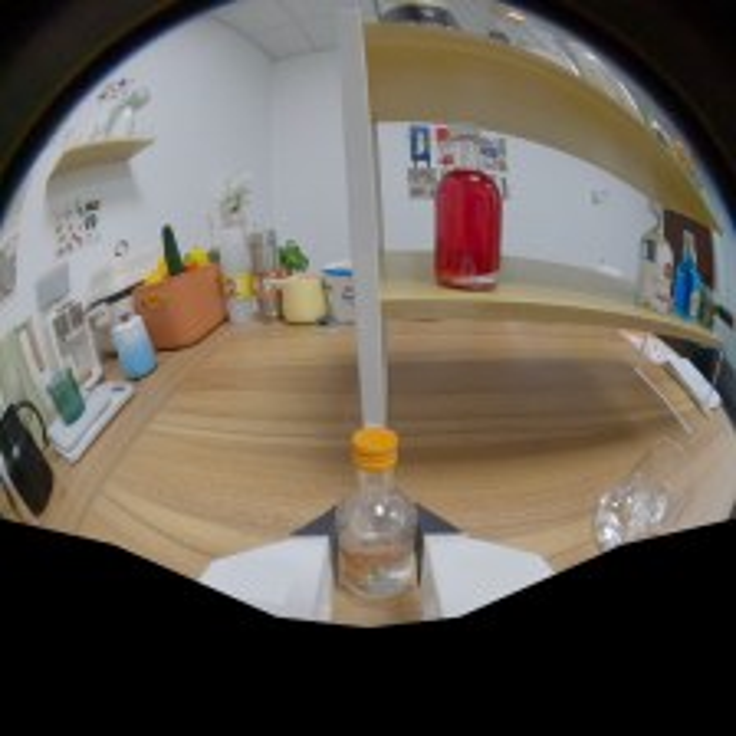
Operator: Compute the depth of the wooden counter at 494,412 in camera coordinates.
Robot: 29.7 centimeters
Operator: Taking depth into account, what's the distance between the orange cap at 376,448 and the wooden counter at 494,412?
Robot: 24.7 centimeters
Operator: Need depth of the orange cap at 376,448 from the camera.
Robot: 9.3 centimeters
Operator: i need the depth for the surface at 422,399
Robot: 32.8 centimeters
